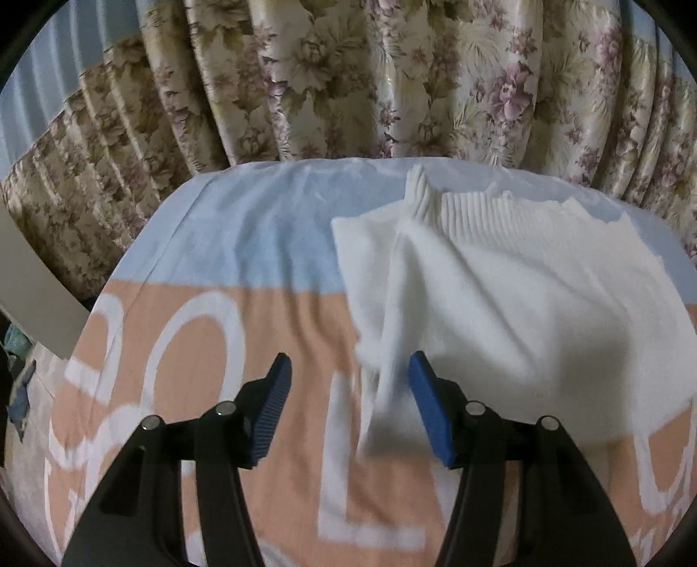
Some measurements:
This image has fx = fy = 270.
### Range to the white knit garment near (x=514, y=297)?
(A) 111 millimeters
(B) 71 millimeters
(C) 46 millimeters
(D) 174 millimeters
(D) 174 millimeters

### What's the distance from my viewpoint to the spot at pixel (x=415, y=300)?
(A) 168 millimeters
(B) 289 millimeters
(A) 168 millimeters

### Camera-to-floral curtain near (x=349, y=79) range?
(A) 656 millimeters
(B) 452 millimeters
(B) 452 millimeters

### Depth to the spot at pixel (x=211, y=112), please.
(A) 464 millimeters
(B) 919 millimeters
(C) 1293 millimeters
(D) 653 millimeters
(A) 464 millimeters

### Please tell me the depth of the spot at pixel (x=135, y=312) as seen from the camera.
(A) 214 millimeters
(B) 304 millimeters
(A) 214 millimeters

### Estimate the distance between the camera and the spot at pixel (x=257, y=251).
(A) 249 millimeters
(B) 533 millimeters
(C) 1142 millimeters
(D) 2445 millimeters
(A) 249 millimeters

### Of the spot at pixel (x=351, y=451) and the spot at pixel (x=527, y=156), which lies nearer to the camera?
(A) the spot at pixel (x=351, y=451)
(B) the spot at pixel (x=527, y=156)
(A) the spot at pixel (x=351, y=451)

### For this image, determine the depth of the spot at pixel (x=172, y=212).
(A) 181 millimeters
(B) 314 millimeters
(B) 314 millimeters

